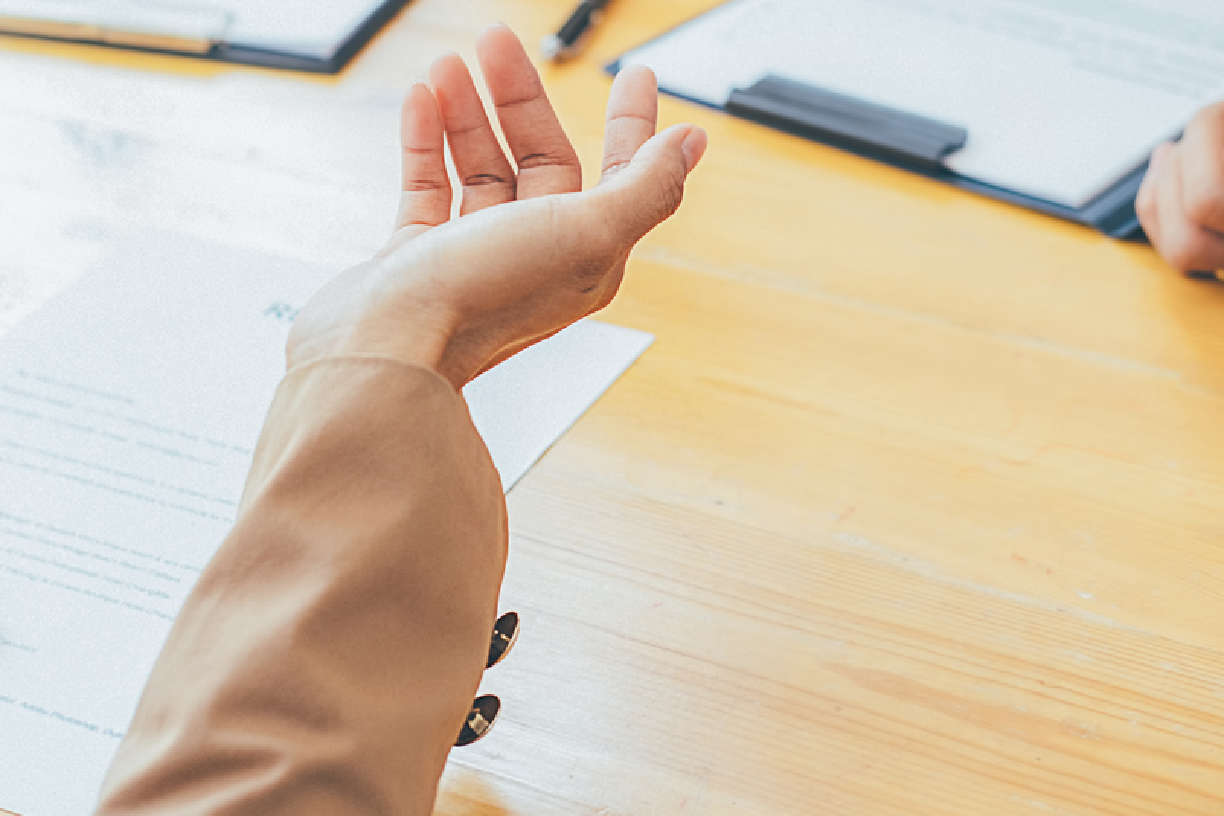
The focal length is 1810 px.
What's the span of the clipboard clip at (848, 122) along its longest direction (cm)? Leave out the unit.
10.3
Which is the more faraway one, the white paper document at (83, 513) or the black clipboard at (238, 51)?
black clipboard
